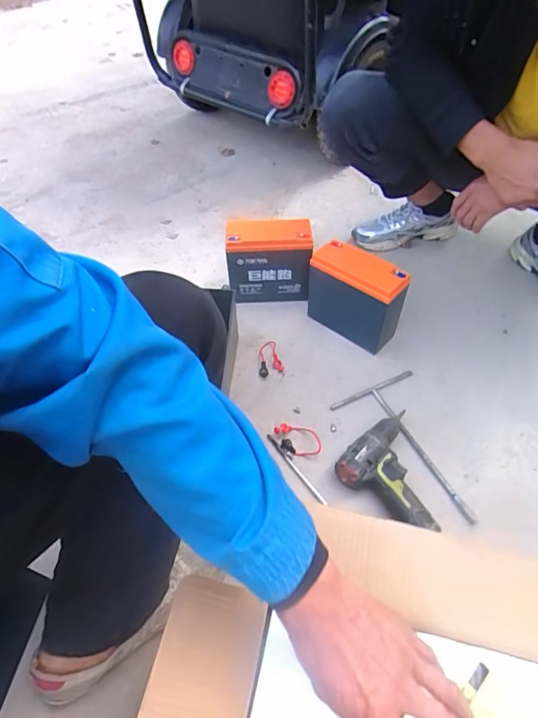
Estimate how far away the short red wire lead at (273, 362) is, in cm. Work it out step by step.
Edge pixels: (265, 341), (265, 378)
True size ≈ 7.5 cm
Apparent size = 378 − 341 = 37 px
Focal length ≈ 430 px
Distance from the camera = focal length × true size ÷ apparent size = 430 × 7.5 ÷ 37 = 87.2 cm
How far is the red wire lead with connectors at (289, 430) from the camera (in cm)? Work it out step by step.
Edge pixels: (273, 433), (321, 444)
True size ≈ 8.7 cm
Apparent size = √((321 − 273)² + (444 − 433)²) = 49 px
Distance from the camera = focal length × true size ÷ apparent size = 430 × 8.7 ÷ 49 = 76.3 cm
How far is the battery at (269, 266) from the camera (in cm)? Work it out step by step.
Edge pixels: (225, 251), (313, 251)
True size ≈ 19.4 cm
Apparent size = 313 − 225 = 88 px
Distance from the camera = focal length × true size ÷ apparent size = 430 × 19.4 ÷ 88 = 94.8 cm
